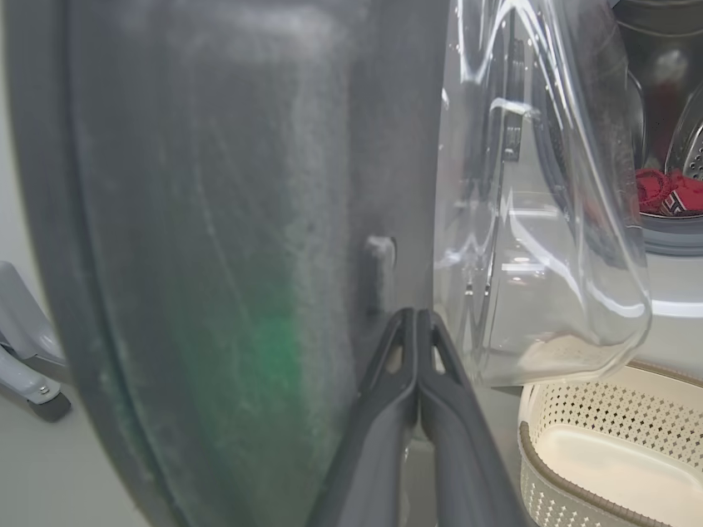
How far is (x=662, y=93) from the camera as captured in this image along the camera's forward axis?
0.446 m

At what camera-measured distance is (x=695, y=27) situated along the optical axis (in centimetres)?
38.5

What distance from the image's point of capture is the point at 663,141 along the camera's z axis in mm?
470

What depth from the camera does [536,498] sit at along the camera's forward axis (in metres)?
0.390

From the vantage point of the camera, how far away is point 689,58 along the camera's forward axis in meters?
0.412

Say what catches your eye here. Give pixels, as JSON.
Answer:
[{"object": "door", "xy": [211, 208]}]

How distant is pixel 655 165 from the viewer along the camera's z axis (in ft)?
1.590
